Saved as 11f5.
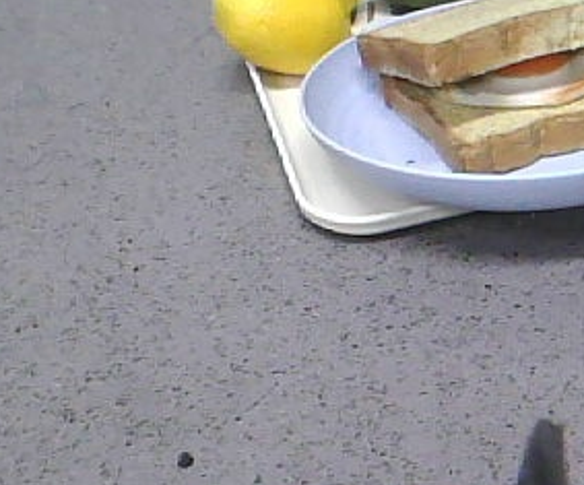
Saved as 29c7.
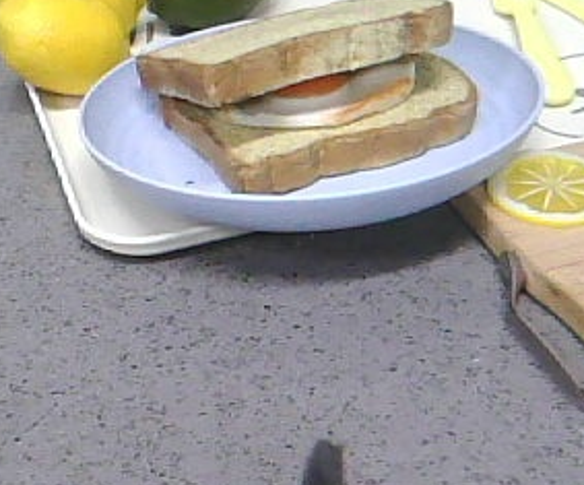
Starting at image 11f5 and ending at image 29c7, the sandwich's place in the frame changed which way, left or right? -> left
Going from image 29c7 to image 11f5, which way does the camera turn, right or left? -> left
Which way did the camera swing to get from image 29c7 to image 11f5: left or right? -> left
